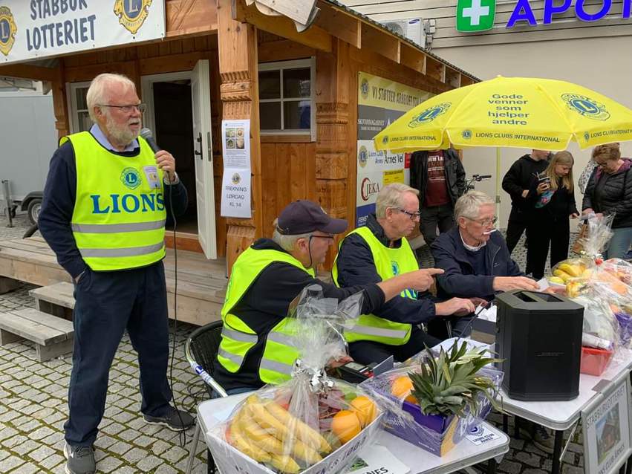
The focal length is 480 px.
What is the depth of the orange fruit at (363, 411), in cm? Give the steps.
Edges: (357, 396), (371, 421)
Physical size ≈ 8.8 cm
Size in the image = √((371 − 357)² + (421 − 396)²) = 29 px
Depth = focal length × physical size ÷ size in the image = 480 × 8.8 ÷ 29 = 145.7 cm
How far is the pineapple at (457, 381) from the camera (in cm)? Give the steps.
Edges: (410, 390), (497, 389)
Physical size ≈ 27.1 cm
Size in the image = √((497 − 410)² + (390 − 389)²) = 87 px
Depth = focal length × physical size ÷ size in the image = 480 × 27.1 ÷ 87 = 149.5 cm
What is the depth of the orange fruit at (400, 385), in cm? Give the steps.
Edges: (402, 376), (402, 399)
Physical size ≈ 7.8 cm
Size in the image = 399 − 376 = 23 px
Depth = focal length × physical size ÷ size in the image = 480 × 7.8 ÷ 23 = 162.8 cm
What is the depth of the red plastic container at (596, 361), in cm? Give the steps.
Edges: (580, 359), (610, 359)
Physical size ≈ 12.7 cm
Size in the image = 610 − 580 = 30 px
Depth = focal length × physical size ÷ size in the image = 480 × 12.7 ÷ 30 = 203.2 cm
